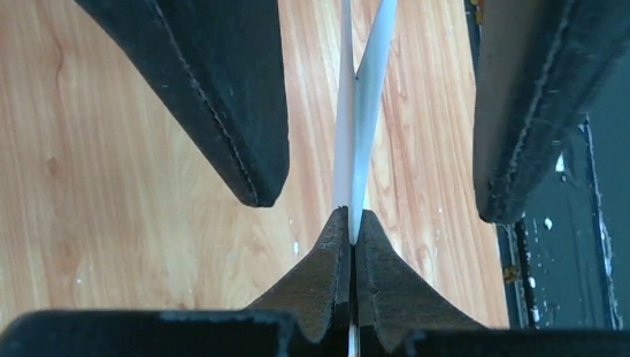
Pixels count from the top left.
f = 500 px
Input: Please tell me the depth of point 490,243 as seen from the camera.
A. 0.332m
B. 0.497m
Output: A
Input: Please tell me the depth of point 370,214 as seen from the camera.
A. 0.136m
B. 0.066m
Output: A
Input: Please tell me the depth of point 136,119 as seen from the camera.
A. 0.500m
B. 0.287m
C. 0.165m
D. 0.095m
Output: B
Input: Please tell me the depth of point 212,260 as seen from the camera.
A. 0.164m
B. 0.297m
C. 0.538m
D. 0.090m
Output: B
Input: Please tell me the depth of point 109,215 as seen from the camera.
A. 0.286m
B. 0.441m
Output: A
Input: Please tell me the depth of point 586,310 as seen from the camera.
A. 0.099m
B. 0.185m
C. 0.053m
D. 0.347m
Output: D
